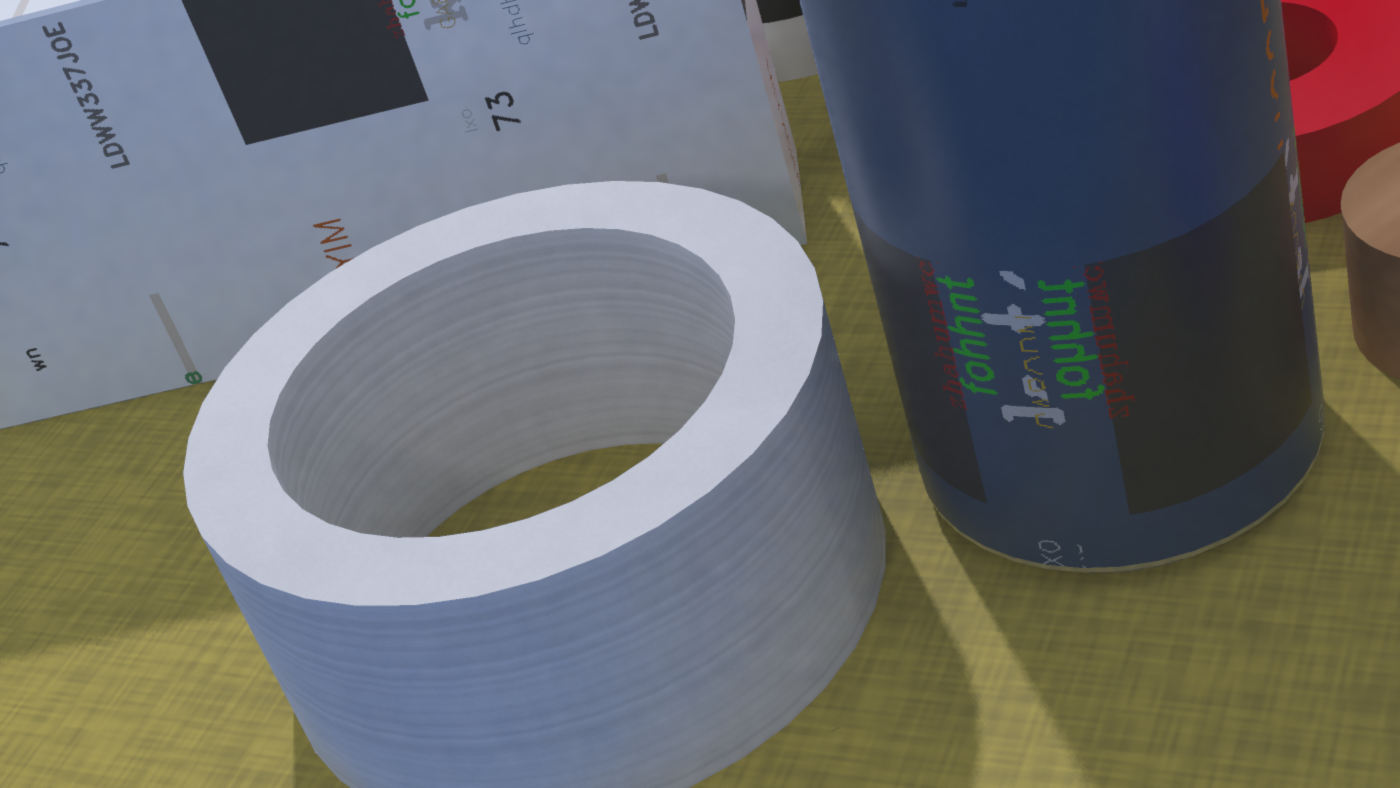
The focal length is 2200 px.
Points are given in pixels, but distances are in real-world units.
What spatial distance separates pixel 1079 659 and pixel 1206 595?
0.02 m

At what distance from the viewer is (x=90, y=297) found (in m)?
0.44

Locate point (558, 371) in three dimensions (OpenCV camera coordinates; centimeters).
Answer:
(-2.5, -0.4, 39.0)

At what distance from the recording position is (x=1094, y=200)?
295mm

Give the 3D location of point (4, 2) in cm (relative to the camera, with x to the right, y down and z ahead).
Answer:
(-12.9, -7.3, 40.8)

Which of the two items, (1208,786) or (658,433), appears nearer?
(1208,786)

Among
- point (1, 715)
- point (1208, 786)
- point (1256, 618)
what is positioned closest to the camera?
point (1208, 786)

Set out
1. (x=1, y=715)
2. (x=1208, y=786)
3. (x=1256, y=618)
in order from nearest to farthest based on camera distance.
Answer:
(x=1208, y=786), (x=1256, y=618), (x=1, y=715)

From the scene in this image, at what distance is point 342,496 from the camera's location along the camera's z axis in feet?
1.22

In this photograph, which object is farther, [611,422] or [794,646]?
[611,422]

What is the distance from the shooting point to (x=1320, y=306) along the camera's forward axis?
381 millimetres

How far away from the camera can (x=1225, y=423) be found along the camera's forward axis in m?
0.32

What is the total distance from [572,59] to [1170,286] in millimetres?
144

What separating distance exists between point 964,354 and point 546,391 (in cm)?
9.8

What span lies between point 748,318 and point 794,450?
27 millimetres

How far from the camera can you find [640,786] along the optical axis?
0.33 metres

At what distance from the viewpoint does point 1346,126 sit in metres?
0.39

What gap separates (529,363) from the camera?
1.275 feet

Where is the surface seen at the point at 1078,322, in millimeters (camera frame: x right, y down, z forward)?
(53, -10, 308)

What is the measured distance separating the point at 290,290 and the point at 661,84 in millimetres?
87

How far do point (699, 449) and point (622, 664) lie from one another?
33 millimetres

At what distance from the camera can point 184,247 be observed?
0.43 m

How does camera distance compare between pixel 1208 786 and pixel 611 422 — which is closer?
pixel 1208 786
